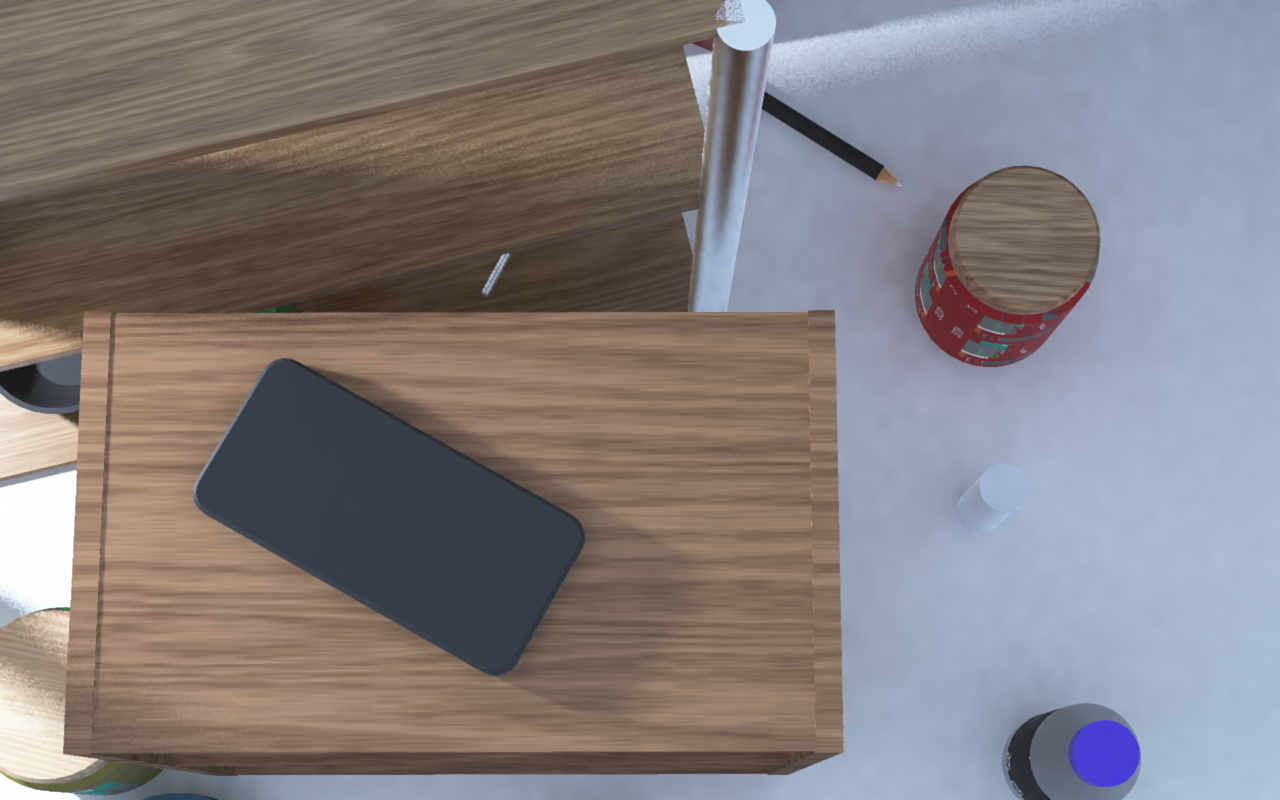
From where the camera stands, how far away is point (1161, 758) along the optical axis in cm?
114.1

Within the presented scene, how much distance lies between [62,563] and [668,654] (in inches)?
17.67

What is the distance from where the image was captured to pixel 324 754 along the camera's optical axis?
0.982m

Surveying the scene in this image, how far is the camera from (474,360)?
862mm

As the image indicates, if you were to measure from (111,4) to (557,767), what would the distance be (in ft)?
1.676

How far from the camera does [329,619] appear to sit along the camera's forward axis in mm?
842

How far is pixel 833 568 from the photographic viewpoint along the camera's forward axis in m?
0.846

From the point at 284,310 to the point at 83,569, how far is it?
334 mm

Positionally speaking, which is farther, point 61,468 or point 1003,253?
point 61,468

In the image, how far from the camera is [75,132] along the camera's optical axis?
2.465 ft

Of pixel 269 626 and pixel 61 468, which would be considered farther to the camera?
pixel 61 468

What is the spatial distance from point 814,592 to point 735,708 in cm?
5.4

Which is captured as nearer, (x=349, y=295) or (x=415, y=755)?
(x=415, y=755)

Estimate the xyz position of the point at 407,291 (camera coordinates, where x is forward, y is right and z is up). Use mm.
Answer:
(1180, -124, 58)

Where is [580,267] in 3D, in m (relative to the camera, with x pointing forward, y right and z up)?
(1.183, -0.032, 0.071)

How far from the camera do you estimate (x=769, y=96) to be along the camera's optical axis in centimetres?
120.2

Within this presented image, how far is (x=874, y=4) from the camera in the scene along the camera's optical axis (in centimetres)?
122.1
